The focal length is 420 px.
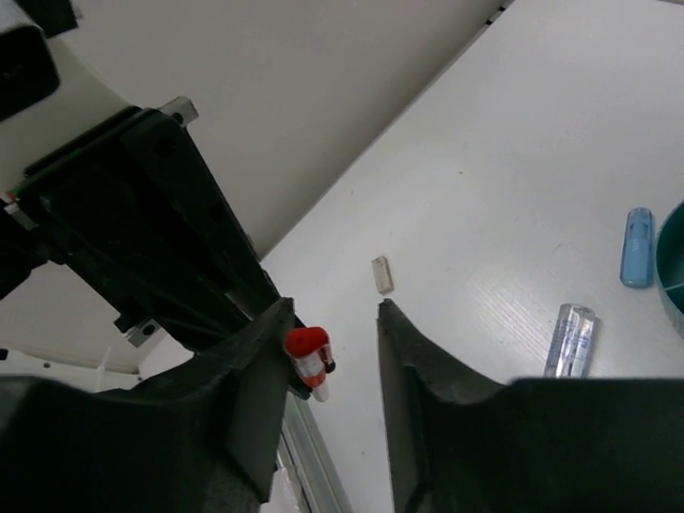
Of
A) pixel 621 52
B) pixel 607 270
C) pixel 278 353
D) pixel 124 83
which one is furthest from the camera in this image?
pixel 124 83

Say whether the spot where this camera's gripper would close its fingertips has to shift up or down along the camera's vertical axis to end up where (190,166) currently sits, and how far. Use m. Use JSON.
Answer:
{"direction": "up", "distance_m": 0.054}

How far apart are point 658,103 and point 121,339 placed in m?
0.932

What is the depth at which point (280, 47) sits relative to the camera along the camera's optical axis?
24.43 inches

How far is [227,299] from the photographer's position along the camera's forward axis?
0.171 m

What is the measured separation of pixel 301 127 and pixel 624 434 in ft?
2.372

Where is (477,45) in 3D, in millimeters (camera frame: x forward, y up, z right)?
(687, 344, 208)

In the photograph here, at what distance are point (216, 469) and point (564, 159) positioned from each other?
55.0cm

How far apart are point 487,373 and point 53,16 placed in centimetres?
46.3

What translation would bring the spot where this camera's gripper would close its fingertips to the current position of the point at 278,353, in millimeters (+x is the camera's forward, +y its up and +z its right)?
(-32, -9, -15)

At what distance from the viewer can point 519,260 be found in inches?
19.47

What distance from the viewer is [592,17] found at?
0.573 m

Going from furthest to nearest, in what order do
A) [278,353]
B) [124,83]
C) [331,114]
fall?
1. [331,114]
2. [124,83]
3. [278,353]

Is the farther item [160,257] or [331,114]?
[331,114]

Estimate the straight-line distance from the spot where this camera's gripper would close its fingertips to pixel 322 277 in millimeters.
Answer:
530

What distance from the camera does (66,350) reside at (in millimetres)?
773

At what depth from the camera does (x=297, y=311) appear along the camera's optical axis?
0.680 metres

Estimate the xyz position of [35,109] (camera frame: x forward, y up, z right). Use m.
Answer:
(0.147, 0.051, -0.112)

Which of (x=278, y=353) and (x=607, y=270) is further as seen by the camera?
(x=607, y=270)

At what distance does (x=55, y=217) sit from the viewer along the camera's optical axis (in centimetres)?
14.2

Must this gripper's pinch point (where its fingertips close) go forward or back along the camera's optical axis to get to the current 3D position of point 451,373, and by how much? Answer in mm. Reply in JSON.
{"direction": "back", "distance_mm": 67}

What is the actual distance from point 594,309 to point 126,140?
1.451ft

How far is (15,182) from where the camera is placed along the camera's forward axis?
152 mm

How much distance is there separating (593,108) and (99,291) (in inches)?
22.34

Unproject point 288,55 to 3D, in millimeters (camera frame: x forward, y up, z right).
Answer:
(631, 300, -96)

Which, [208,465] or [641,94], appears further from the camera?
[641,94]

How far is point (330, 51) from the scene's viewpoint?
25.81 inches
